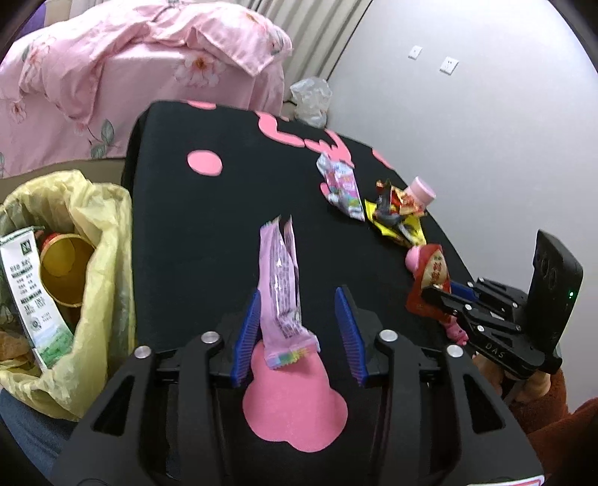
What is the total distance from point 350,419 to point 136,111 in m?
0.600

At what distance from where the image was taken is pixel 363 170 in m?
0.409

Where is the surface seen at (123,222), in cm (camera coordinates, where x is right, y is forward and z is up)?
(-14.1, 14.8, 1.3)

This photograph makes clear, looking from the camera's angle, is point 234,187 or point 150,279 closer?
point 150,279

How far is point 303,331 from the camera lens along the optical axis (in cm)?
12.7

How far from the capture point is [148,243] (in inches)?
5.59

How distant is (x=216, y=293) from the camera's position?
145mm

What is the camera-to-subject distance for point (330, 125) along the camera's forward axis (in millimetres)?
1690

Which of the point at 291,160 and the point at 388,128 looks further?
the point at 388,128

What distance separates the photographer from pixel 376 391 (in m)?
0.145

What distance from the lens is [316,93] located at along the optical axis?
5.121 feet

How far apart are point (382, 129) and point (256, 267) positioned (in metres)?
1.257

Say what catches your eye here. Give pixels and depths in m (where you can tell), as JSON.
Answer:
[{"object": "black worktop", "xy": [209, 232], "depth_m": 0.173}, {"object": "lilac snack wrapper", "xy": [282, 284], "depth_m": 0.142}, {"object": "white-and-green carton", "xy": [26, 284]}, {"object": "yellow bag", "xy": [93, 269]}, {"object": "yellow paper cup", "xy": [65, 273]}]

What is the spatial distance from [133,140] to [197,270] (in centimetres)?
32.1

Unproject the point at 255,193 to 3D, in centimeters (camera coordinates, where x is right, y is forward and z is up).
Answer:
(-4.1, 22.7, 4.6)

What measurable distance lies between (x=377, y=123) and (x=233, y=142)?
47.10 inches

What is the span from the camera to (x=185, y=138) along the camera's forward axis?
233 mm

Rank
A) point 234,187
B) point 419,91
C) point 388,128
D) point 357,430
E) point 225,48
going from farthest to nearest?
point 388,128 → point 419,91 → point 225,48 → point 234,187 → point 357,430
